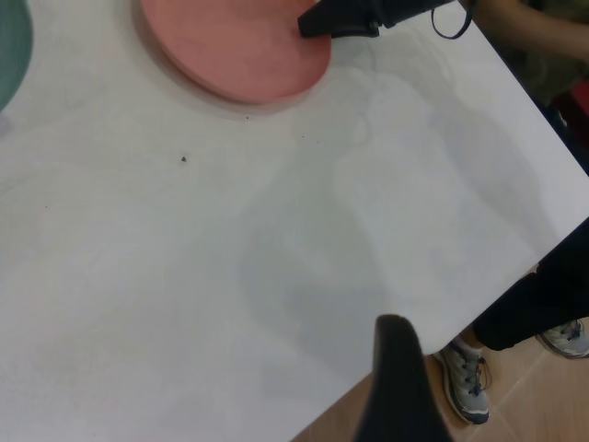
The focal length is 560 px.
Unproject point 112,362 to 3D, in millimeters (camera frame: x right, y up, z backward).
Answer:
(-129, -92, -389)

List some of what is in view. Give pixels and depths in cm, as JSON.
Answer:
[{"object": "plate", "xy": [235, 47], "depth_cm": 56.3}]

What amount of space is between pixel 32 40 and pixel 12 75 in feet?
0.10

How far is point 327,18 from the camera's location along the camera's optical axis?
0.57 metres

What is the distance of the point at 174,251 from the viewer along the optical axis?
0.44m

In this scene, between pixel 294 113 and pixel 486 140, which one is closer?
pixel 294 113

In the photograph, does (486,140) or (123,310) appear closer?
(123,310)

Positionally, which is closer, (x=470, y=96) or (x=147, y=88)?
(x=147, y=88)

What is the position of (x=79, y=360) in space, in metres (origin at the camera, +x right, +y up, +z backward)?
(-0.148, -0.089, -0.380)

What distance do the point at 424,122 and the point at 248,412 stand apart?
0.40 metres

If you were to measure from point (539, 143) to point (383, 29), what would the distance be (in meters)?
0.26

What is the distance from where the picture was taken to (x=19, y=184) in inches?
16.18

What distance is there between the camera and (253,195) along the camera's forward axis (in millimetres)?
501

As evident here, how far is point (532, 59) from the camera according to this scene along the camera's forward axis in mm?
962

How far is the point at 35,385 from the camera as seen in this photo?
36.2 centimetres

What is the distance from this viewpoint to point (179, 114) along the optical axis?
1.646ft

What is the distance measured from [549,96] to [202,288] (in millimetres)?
875

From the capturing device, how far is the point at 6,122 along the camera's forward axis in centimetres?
42.5
